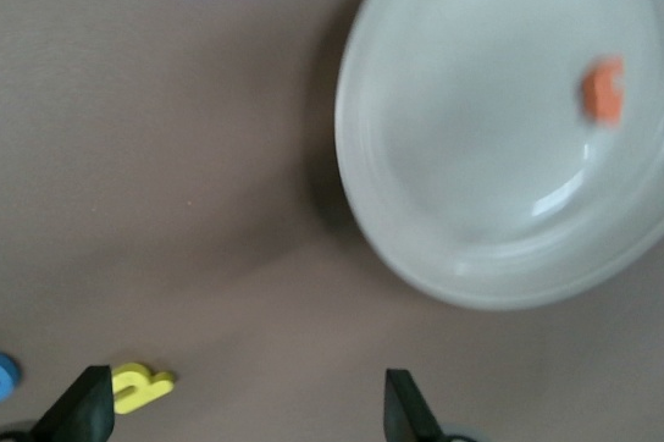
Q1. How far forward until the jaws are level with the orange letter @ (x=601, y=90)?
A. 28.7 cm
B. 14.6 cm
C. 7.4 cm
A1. C

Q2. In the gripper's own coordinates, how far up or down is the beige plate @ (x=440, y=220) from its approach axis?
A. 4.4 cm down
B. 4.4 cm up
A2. B

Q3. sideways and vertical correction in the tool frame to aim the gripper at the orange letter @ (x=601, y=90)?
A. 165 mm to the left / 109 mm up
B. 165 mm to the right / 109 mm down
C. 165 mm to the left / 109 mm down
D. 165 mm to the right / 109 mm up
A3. D

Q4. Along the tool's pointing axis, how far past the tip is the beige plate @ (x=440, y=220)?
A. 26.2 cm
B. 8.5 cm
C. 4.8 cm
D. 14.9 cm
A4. B

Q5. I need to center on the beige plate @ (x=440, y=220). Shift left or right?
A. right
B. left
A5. A

